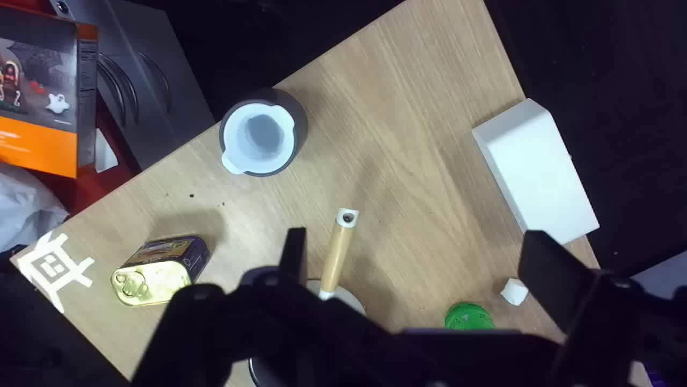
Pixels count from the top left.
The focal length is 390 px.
Q: whats closer to the camera the pan handle at pixel (338, 253) or pixel (156, 364)
A: pixel (156, 364)
Q: distance camera pixel (468, 216)
A: ~0.553 m
Q: Which of pixel (400, 133) and pixel (18, 61) is at the greater distance from the camera?
A: pixel (18, 61)
Q: What's the range from the camera to pixel (568, 193)?
A: ~0.477 m
